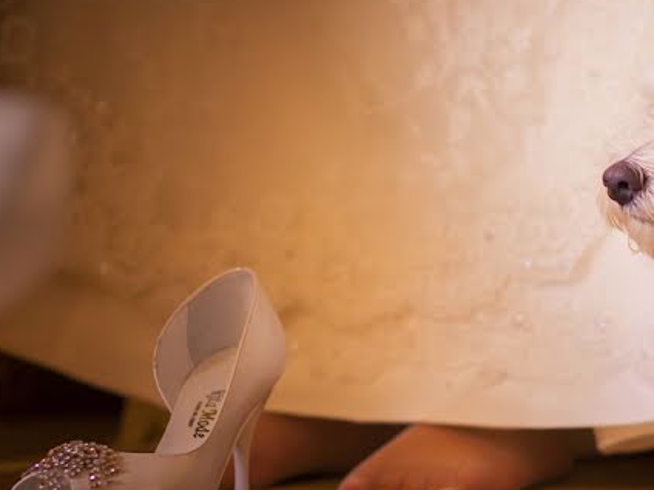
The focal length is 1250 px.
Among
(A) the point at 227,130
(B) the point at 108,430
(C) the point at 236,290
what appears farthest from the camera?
(B) the point at 108,430

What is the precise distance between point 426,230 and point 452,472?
0.85 feet

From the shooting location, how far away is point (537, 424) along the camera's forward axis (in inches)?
50.5

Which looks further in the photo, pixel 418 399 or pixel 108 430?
pixel 108 430

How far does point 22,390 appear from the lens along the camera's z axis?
7.03 ft

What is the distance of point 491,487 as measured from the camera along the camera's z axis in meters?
1.27

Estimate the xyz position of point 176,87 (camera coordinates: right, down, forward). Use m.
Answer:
(-0.17, -0.18, 1.43)

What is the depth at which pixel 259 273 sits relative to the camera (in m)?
1.40

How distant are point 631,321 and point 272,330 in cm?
37

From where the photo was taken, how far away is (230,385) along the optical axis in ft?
3.68

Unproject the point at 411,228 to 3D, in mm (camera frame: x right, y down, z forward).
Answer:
(91, -17, 1344)

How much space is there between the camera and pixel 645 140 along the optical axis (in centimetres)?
115

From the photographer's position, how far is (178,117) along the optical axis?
143cm

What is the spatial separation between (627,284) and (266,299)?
0.37m

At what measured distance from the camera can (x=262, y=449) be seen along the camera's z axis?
1.38 m

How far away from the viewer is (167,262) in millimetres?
1423

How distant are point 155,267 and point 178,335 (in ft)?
0.67

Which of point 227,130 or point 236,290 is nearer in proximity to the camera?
point 236,290

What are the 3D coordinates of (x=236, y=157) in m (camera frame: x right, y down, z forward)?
(-0.10, -0.10, 1.42)

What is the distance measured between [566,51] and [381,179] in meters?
0.24

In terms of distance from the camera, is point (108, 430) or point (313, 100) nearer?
point (313, 100)

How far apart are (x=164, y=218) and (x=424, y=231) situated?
299 mm

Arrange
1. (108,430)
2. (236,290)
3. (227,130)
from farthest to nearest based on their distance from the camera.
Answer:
(108,430) > (227,130) > (236,290)
